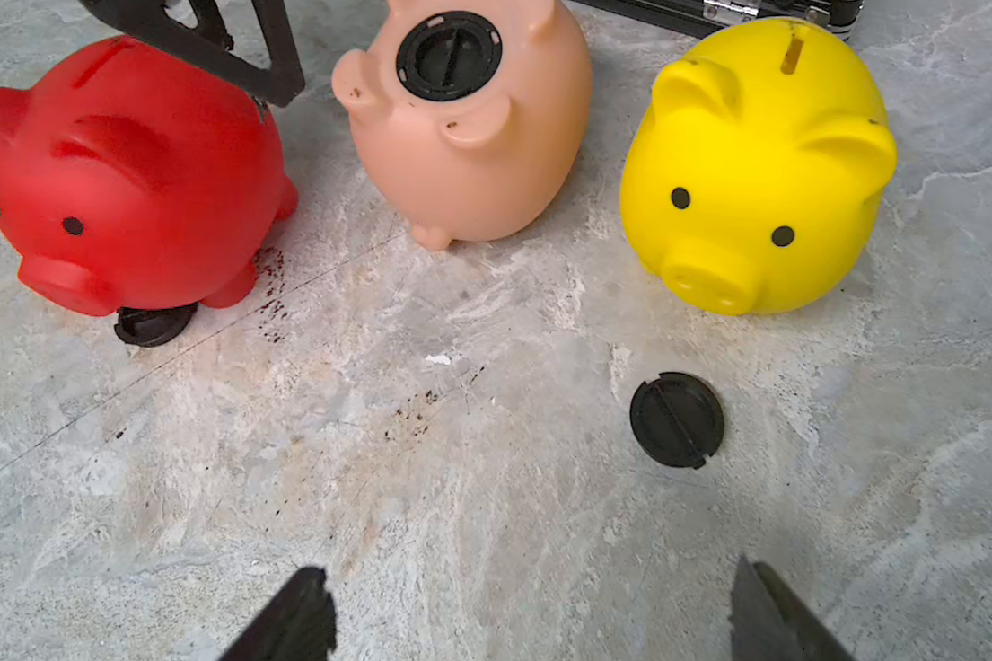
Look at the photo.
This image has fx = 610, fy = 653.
| the loose plug at x=677, y=418 width estimate | 3.8 cm |
| the red pig at x=125, y=167 depth value | 23.1 cm |
| d(the red pig at x=125, y=167, the peach pig at x=479, y=158) | 13.6 cm |
